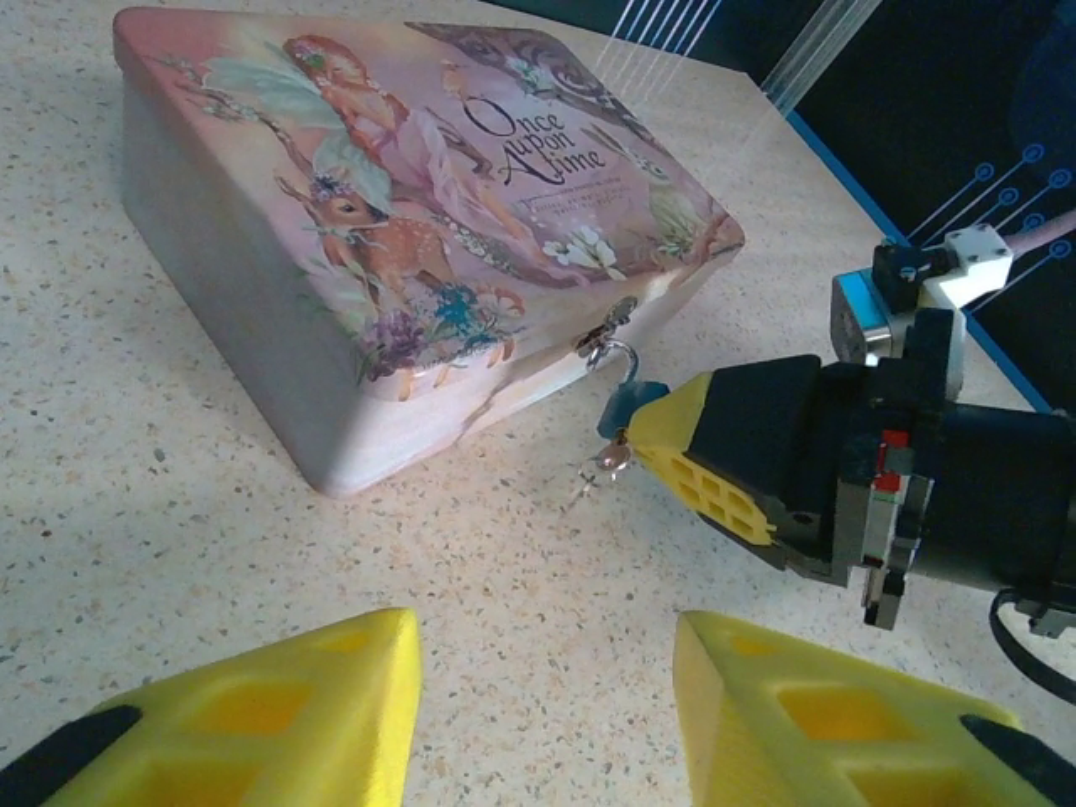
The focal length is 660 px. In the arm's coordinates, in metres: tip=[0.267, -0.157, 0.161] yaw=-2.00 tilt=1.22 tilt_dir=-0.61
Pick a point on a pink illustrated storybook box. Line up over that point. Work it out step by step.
Pink illustrated storybook box: pixel (422, 202)
Spot straight below the gripper: (323, 801)
Offset right in the picture ≈ -0.022 m (measured parallel to the ground, though from here the point appears right of the landing spot)
Offset up in the picture ≈ 0.179 m
Picture right, in the arm's axes = (cos(yaw), sin(yaw)) = (cos(-2.00), sin(-2.00)) = (-0.416, -0.909)
Picture up, in the arm's axes = (-sin(yaw), cos(yaw)) = (0.909, -0.416)
Move = offset right · picture right + offset up · picture up = -0.022 · (-0.416, -0.909) + 0.179 · (0.909, -0.416) = (0.172, -0.054) m
Target = tip + move = (0.267, -0.157) + (0.172, -0.054) = (0.439, -0.211) m
Length of the move = √(0.172² + (-0.054)²) = 0.180 m
Lined up to begin with (within 0.02 m)? 0.180 ≥ 0.02, so no
